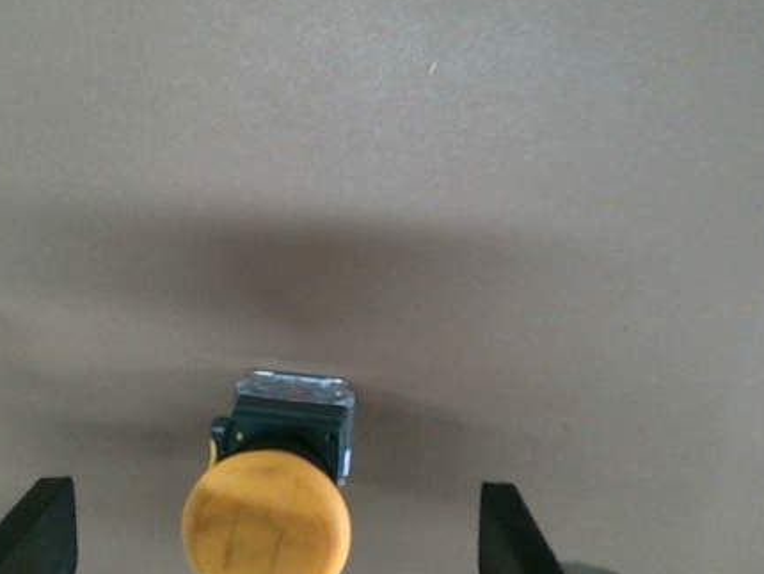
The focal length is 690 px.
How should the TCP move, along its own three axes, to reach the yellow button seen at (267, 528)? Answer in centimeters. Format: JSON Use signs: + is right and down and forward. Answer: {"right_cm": 0, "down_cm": 0, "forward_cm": -1}
